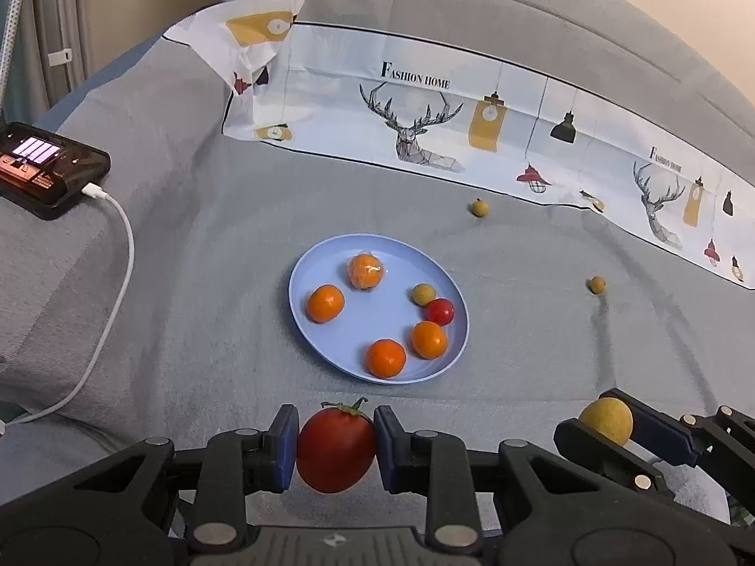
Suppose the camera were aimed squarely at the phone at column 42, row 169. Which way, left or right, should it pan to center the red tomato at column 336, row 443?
right
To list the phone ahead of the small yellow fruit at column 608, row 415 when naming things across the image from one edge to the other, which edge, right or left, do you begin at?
left
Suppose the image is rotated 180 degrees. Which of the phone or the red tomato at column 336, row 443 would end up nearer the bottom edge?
the phone
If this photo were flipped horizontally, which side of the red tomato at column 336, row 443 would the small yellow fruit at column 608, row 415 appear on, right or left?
left
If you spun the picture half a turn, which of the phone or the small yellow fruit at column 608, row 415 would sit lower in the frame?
the phone
